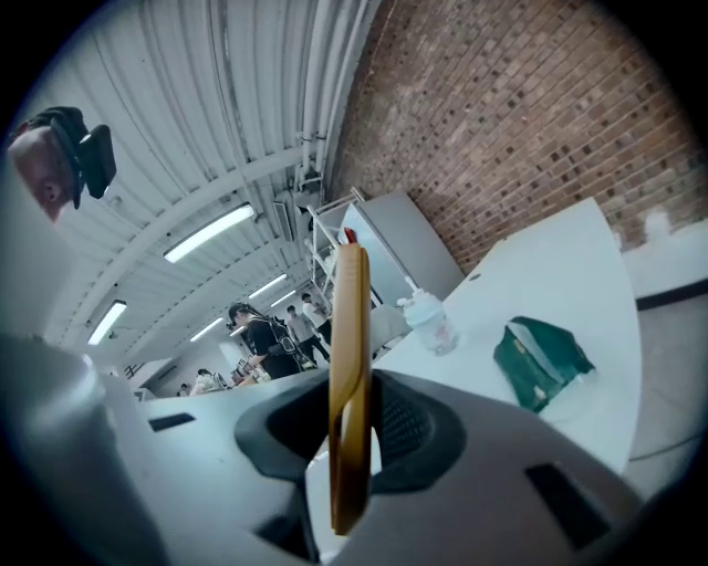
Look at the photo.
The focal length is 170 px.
Along the viewing direction, how far away is the calculator near 350,331? -> 8 cm.
Along the viewing direction, how far away is the surface at 231,237? -> 241 cm.
Along the viewing direction, how far away is the surface at 315,264? -> 317 cm.
Along the viewing direction, how far away is the surface at 318,173? -> 198 cm.
Along the viewing direction, how far away is the surface at 398,241? -> 118 cm.
